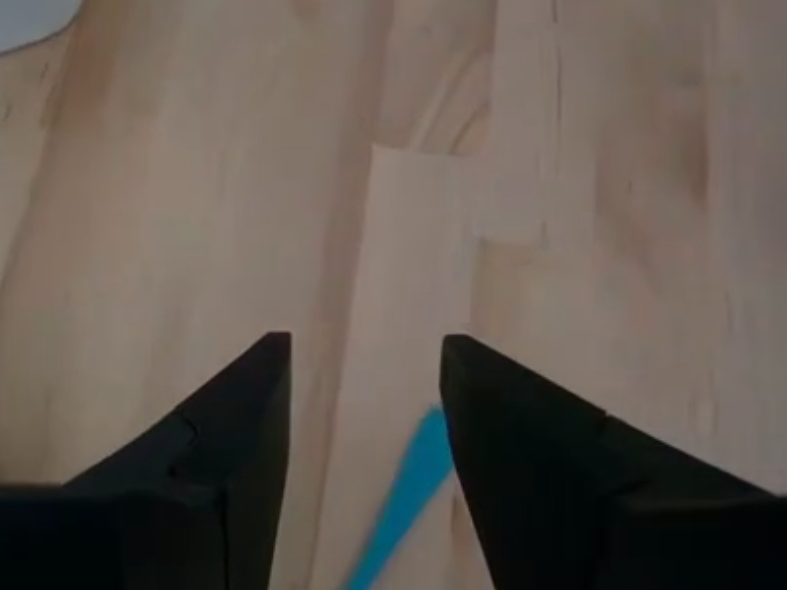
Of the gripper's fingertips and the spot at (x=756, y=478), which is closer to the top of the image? The gripper's fingertips
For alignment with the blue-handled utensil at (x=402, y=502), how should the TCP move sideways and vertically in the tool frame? Right by 0.02 m, down by 0.11 m
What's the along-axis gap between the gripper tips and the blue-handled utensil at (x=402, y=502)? 0.09 m
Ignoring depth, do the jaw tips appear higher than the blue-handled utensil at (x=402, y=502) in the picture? Yes
